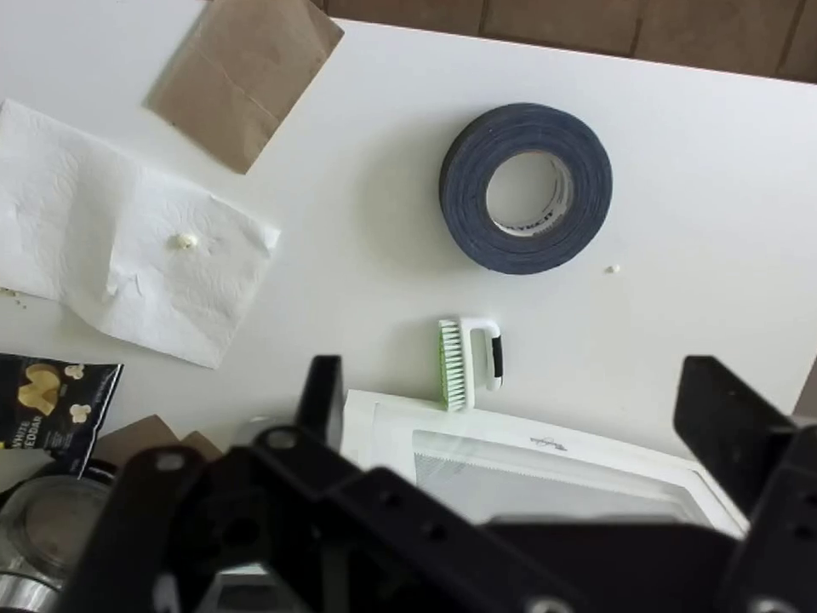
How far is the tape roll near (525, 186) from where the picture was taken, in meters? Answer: 0.607 m
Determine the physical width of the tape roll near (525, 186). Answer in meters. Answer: 0.159 m
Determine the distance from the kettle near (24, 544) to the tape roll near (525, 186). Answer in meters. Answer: 0.598 m
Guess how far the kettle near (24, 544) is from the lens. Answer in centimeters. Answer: 60.7 cm
